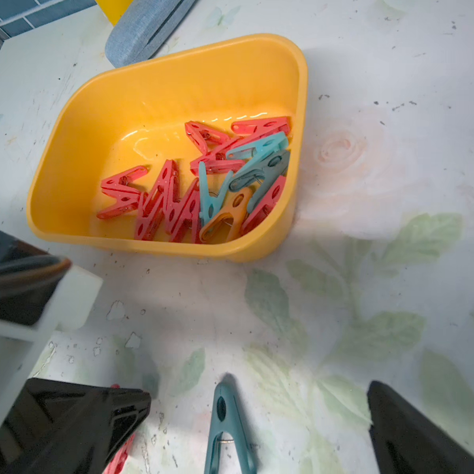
Question: Up or down relative to the camera picture to get the arm pointing at the shallow yellow-orange plastic storage box at x=229, y=81? Answer in a sentence.
Answer: To line up on the shallow yellow-orange plastic storage box at x=229, y=81, the camera view shows the gripper should go up.

Question: my fingertips and the slanted red clothespin at x=116, y=188: how far apart? Answer in a sentence.
Answer: Measured at the fingertips, my distance to the slanted red clothespin at x=116, y=188 is 25.4 centimetres.

Question: how much sideways and how much vertical for the gripper to target the orange clothespin at x=232, y=213
Answer in a sentence.
Answer: Pointing the fingers straight at the orange clothespin at x=232, y=213 calls for a shift of 0.1 centimetres to the left and 0.9 centimetres up.

